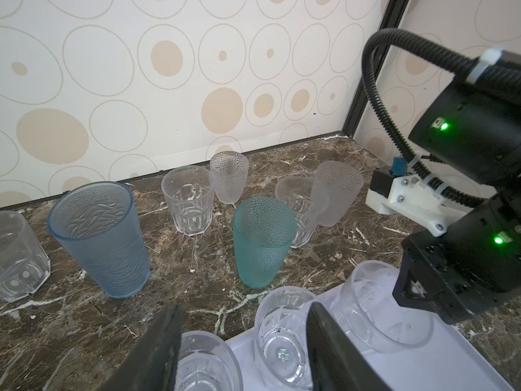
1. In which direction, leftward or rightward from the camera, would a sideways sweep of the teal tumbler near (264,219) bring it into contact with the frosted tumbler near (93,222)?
leftward
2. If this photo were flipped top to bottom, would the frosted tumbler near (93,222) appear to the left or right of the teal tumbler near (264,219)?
left
